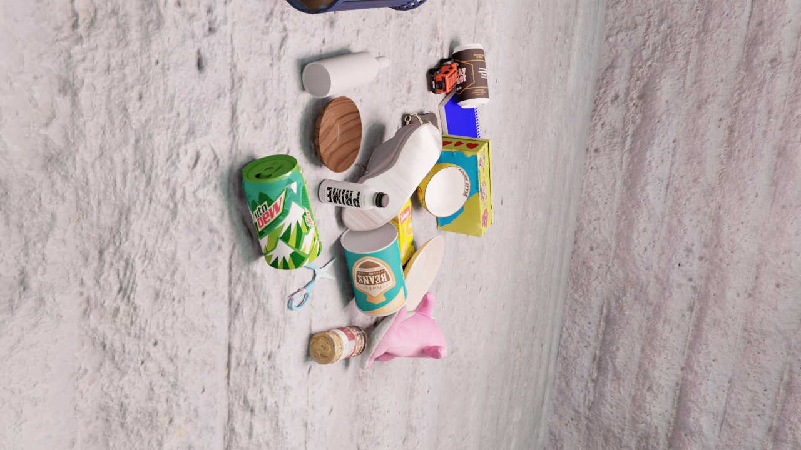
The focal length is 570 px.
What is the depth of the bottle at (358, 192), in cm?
91.2
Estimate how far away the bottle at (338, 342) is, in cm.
100.3
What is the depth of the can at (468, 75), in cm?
127.4
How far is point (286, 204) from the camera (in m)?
0.75
